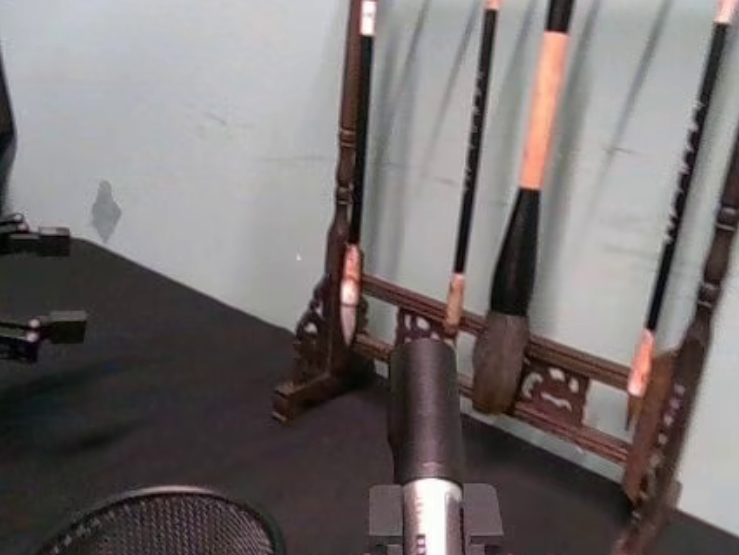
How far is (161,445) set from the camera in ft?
1.513

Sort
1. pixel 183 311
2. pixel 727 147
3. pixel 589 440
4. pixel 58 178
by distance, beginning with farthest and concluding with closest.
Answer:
pixel 58 178, pixel 183 311, pixel 589 440, pixel 727 147

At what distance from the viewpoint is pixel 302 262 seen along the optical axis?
0.626 metres

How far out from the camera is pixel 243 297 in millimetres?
693

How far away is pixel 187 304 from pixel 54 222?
349 mm

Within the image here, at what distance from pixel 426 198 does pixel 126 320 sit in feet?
1.048

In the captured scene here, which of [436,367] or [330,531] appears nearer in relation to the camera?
[436,367]

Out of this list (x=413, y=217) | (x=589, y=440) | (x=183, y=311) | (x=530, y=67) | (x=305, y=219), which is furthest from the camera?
(x=183, y=311)

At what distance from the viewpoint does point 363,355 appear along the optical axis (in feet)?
1.774

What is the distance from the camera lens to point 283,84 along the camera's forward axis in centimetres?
59.7

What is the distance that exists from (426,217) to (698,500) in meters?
0.268

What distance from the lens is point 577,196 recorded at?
1.428 feet

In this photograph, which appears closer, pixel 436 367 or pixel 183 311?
pixel 436 367

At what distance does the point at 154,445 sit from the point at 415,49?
0.329 meters

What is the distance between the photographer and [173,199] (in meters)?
0.743

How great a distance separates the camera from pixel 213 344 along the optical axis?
0.616 m

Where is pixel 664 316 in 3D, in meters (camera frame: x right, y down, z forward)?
(0.181, 0.024, 0.411)

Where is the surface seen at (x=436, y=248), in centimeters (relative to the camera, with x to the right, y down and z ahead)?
(5.1, -2.2, 51.8)

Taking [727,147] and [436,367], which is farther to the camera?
[727,147]

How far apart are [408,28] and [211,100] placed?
0.248 metres

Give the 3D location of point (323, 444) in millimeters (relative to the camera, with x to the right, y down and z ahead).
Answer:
(-32, 116, 479)

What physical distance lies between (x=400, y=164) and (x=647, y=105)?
19.2 centimetres

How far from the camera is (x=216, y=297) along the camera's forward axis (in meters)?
0.722
